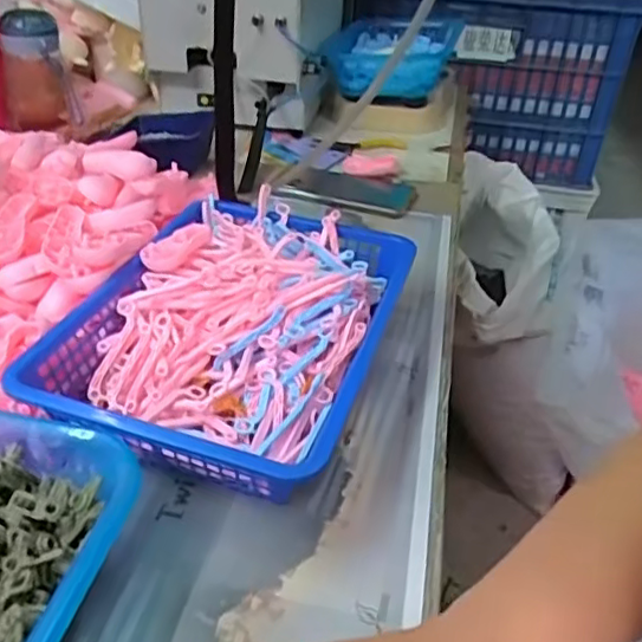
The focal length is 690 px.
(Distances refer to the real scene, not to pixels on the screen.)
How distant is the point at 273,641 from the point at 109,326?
0.25m

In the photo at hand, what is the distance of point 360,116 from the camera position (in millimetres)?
957

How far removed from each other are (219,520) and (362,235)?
0.918 ft

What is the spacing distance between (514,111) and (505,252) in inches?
11.14

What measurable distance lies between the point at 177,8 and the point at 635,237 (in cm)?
72.6

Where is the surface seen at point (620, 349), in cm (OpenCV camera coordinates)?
(54.4, 5.1, 128.1)

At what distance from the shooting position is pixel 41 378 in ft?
1.46

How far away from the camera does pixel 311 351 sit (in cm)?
51.1

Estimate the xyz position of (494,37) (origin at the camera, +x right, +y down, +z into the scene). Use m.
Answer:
(0.317, -0.518, 1.249)

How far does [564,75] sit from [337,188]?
698 mm

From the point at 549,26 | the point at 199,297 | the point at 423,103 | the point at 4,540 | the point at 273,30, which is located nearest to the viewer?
the point at 4,540

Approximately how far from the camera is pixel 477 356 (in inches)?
49.04

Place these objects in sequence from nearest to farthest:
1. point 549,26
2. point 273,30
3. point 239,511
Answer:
1. point 239,511
2. point 273,30
3. point 549,26

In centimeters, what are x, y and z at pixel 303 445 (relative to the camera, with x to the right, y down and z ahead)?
(-1.2, 8.2, 45.9)

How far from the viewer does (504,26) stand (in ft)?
4.03

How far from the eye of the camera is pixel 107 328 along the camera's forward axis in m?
0.51

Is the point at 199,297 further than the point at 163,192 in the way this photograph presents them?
No

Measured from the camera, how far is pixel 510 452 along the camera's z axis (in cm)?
133.6

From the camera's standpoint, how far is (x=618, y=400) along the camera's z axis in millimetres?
1375

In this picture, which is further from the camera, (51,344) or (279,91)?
(279,91)

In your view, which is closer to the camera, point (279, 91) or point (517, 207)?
point (279, 91)

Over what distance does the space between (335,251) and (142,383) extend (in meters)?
0.21

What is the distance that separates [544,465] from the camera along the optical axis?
4.387 feet
